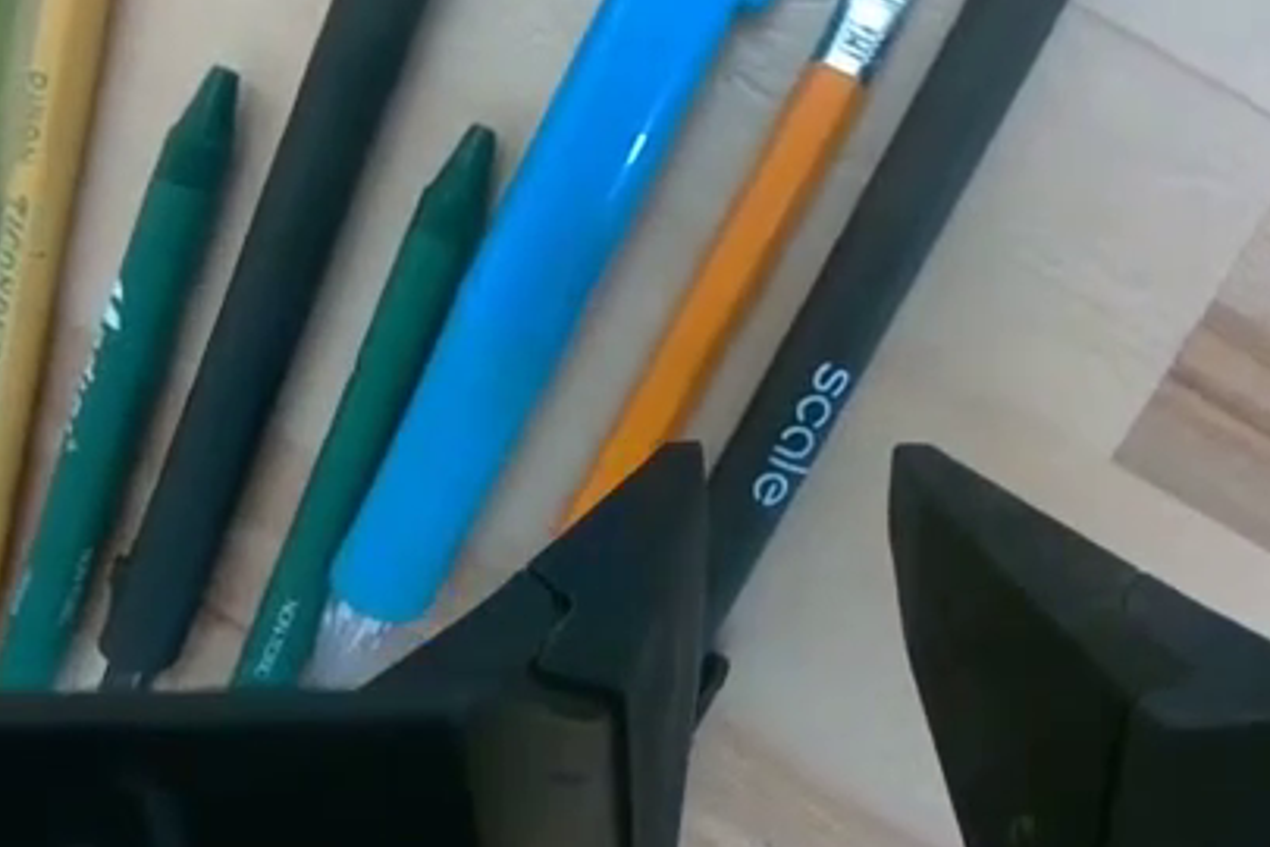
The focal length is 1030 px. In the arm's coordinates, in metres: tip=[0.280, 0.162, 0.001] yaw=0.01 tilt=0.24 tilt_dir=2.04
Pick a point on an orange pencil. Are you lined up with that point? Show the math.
Orange pencil: at (763, 208)
Where the gripper would land: (802, 457)
Error right in the image ≈ -0.005 m
Error up in the image ≈ 0.029 m
Image right, in the arm's axes = (cos(yaw), sin(yaw)) = (cos(0.01), sin(0.01)) = (1.000, 0.010)
Image up, in the arm's axes = (-sin(yaw), cos(yaw)) = (-0.010, 1.000)
Move = error right · image right + error up · image up = -0.005 · (1.000, 0.010) + 0.029 · (-0.010, 1.000) = (-0.005, 0.029) m
Target = tip + move = (0.280, 0.162) + (-0.005, 0.029) = (0.275, 0.191) m
Length of the move = √((-0.005)² + 0.029²) = 0.029 m
Lined up (within 0.02 m)? 0.029 ≥ 0.02, so no
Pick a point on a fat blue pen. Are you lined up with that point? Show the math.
Fat blue pen: at (606, 145)
Where the gripper would land: (802, 457)
Error right in the image ≈ -0.023 m
Error up in the image ≈ 0.036 m
Image right, in the arm's axes = (cos(yaw), sin(yaw)) = (cos(0.01), sin(0.01)) = (1.000, 0.010)
Image up, in the arm's axes = (-sin(yaw), cos(yaw)) = (-0.010, 1.000)
Move = error right · image right + error up · image up = -0.023 · (1.000, 0.010) + 0.036 · (-0.010, 1.000) = (-0.023, 0.036) m
Target = tip + move = (0.280, 0.162) + (-0.023, 0.036) = (0.257, 0.198) m
Length of the move = √((-0.023)² + 0.036²) = 0.043 m
Lined up (within 0.02 m)? 0.043 ≥ 0.02, so no
